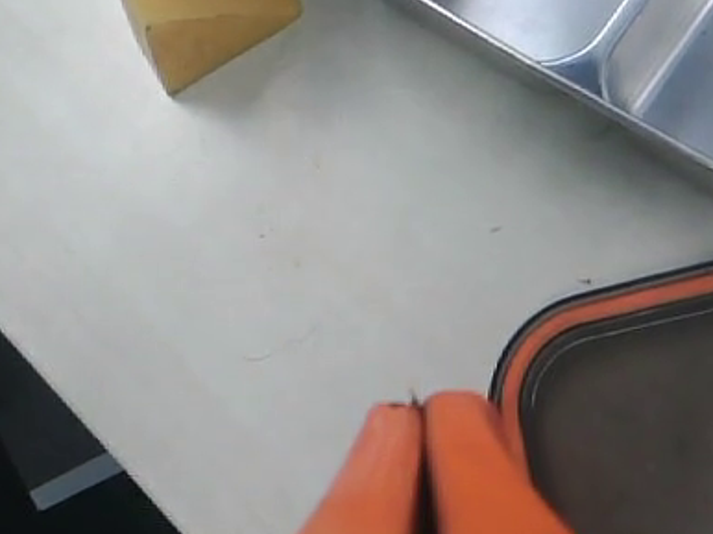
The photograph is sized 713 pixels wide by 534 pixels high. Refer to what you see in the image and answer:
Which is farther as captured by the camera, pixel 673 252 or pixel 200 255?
pixel 200 255

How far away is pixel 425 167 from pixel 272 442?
0.123 meters

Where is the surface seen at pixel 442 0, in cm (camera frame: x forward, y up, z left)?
(36.8, 10.9, -3.5)

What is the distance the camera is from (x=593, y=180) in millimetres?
342

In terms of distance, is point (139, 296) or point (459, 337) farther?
point (139, 296)

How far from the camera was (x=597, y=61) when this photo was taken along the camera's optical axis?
0.300 m

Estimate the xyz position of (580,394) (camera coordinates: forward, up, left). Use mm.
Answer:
(326, -46, -81)

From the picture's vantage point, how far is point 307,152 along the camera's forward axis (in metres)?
0.377

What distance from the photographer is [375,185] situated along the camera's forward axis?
36.6cm

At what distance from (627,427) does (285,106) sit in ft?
0.619

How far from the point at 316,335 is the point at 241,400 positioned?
0.128 ft

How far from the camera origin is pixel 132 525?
1.957 feet

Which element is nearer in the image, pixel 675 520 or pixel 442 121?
pixel 675 520

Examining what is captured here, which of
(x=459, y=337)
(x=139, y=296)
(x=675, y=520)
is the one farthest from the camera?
(x=139, y=296)

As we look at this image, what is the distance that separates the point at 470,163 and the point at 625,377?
10.2cm

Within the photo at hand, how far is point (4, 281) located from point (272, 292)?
12.2 centimetres

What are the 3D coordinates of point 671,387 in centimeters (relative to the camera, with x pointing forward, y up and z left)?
(31.7, -4.2, -11.1)

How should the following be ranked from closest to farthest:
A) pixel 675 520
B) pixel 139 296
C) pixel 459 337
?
pixel 675 520, pixel 459 337, pixel 139 296

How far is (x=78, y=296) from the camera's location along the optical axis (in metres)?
0.393

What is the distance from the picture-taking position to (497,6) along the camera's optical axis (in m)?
0.361

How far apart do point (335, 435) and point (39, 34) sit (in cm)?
23.1

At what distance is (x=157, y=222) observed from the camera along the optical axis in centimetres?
39.0

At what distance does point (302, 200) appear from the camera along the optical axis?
374 mm
